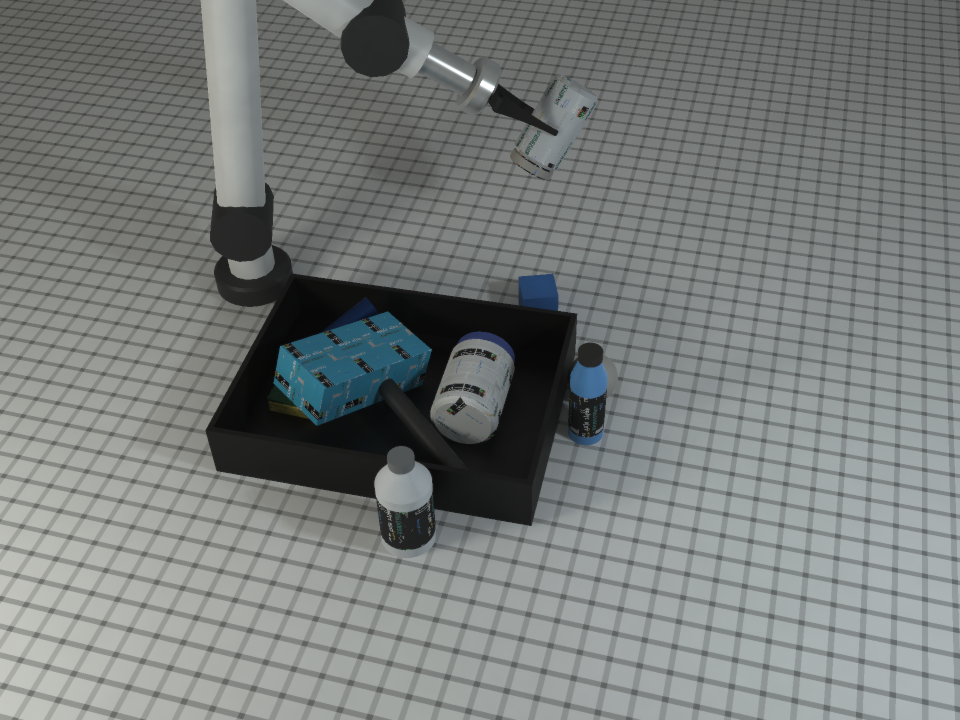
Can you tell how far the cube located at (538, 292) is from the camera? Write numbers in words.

One hundred fifty-nine centimetres.

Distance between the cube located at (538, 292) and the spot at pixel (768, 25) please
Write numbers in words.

Ninety-six centimetres.

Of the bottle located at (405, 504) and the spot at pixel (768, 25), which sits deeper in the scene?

The spot at pixel (768, 25).

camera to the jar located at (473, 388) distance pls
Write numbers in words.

One hundred forty-one centimetres.

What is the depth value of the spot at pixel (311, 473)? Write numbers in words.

One hundred thirty-nine centimetres.

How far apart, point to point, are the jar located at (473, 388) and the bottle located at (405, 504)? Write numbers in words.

Twenty centimetres.

